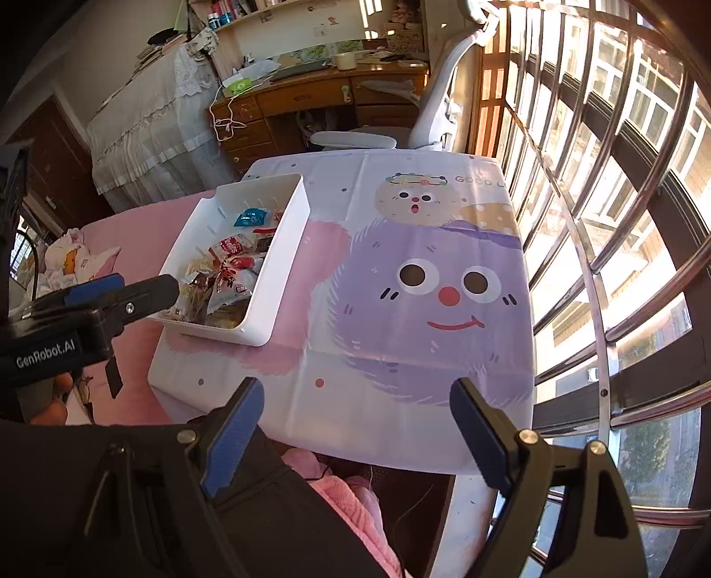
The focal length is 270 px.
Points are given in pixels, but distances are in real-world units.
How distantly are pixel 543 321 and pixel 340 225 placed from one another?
0.456 metres

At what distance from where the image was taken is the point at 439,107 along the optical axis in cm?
54.4

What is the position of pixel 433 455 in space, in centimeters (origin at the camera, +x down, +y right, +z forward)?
(18.8, 9.7, 29.6)

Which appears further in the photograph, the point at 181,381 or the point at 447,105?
the point at 447,105

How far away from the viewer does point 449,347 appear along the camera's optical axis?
356 mm

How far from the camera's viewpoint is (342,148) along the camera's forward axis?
637 millimetres

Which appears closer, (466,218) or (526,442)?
(526,442)

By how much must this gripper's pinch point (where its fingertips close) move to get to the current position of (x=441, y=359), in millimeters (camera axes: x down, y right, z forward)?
(36, 112, 221)

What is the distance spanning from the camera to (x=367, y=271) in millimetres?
433

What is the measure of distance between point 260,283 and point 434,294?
0.824ft

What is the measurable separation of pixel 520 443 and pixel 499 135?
1.050 meters

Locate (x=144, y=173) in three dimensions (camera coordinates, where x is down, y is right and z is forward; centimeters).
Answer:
(-93.2, -148.7, 129.7)

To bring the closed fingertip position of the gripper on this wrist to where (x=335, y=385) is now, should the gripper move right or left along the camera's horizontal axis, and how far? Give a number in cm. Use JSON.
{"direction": "left", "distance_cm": 3.0}

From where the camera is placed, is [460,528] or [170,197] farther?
[170,197]

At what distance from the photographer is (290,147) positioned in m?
1.439

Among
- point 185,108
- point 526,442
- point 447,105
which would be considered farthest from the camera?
point 185,108

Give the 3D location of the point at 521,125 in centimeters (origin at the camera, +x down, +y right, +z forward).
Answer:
(-50.0, 45.4, 52.4)

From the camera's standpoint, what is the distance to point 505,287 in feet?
1.250

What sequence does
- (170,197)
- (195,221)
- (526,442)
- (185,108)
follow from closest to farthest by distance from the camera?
1. (526,442)
2. (195,221)
3. (185,108)
4. (170,197)

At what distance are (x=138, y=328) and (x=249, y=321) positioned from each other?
1.786 feet

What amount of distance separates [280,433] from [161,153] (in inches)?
72.01

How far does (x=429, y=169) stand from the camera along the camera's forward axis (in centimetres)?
53.5

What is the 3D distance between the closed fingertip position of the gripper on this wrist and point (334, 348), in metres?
0.257

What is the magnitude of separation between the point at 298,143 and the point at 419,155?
1.289 metres

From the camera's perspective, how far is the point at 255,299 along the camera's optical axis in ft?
1.129

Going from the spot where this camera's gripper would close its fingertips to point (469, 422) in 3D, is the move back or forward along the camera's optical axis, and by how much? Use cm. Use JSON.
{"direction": "back", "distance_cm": 3.4}

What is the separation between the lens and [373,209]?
496 mm
